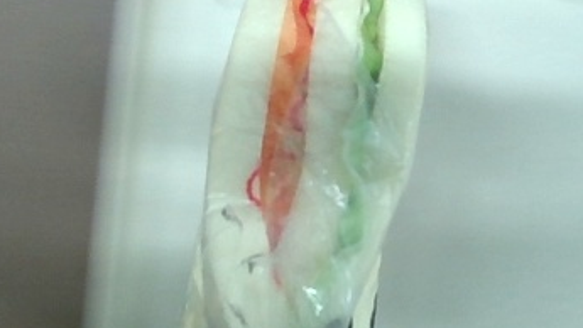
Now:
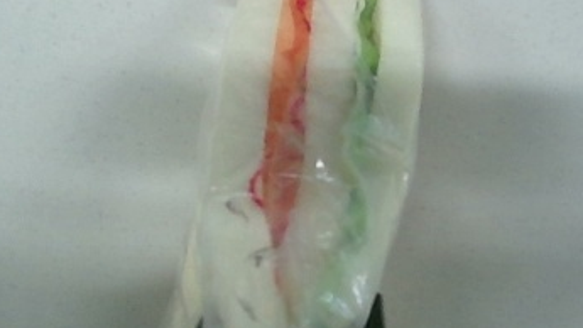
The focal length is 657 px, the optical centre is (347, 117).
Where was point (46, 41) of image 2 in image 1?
hidden
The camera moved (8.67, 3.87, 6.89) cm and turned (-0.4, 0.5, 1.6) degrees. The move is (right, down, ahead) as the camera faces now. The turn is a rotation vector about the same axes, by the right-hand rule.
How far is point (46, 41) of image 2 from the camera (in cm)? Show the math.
Same point in image 1: hidden, so can't triangulate
Estimated depth: about 19.4 cm
